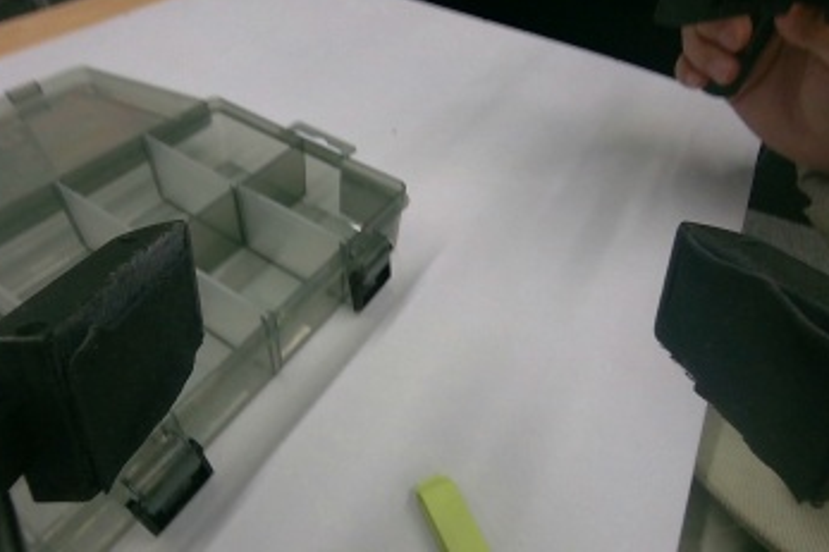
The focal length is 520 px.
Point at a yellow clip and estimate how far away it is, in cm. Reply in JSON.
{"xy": [445, 507], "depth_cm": 18.3}
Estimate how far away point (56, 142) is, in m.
0.314
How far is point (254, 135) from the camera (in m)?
0.281
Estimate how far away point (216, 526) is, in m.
0.182
